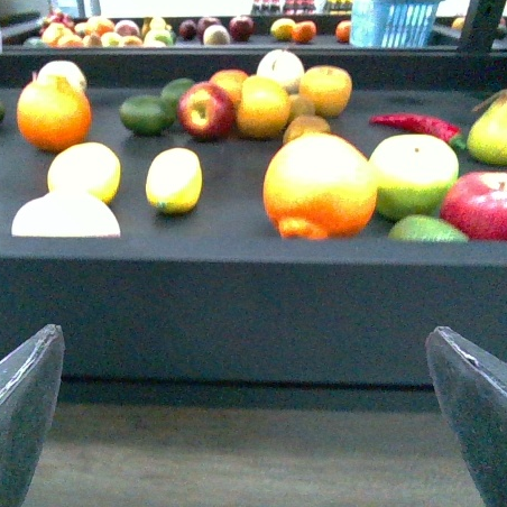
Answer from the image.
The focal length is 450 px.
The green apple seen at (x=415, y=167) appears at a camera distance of 0.391 metres.
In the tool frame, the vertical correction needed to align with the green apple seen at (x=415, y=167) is 0.068 metres down.
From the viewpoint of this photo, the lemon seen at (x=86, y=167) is 0.448 metres away.
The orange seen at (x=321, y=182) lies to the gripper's right.
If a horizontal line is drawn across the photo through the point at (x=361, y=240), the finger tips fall below it.
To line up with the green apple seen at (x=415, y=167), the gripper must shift right.
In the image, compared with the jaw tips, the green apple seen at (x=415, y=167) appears higher.
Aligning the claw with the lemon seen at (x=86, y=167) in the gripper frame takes 0.128 metres left and 0.089 metres down.
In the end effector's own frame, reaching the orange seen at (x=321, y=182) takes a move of 0.079 metres right, 0.060 metres down and 0.242 metres forward.
